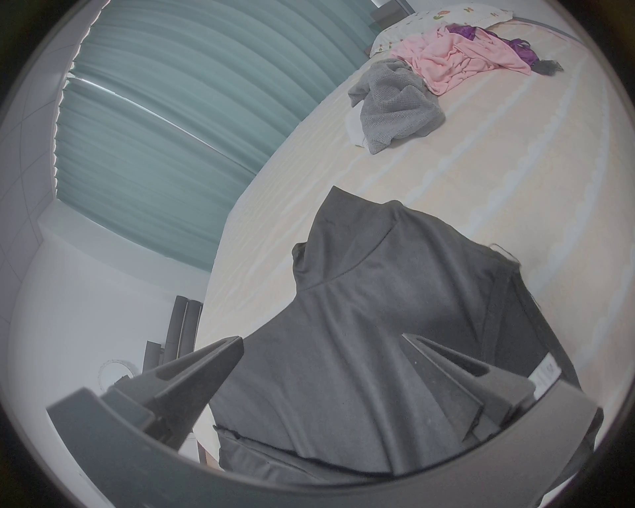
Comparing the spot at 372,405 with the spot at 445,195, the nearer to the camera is the spot at 372,405.
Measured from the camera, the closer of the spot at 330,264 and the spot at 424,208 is the spot at 424,208.
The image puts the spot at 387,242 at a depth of 17.9 cm.
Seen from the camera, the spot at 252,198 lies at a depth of 82.0 cm.
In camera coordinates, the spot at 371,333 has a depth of 15.5 cm.
